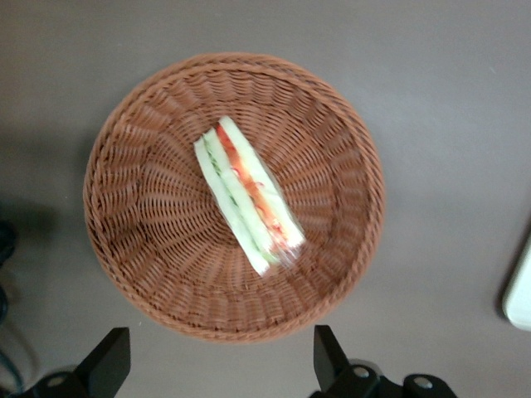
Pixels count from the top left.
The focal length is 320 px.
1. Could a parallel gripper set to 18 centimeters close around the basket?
no
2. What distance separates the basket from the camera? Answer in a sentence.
It's about 34.2 centimeters away.
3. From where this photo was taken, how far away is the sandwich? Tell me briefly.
27.2 centimeters.
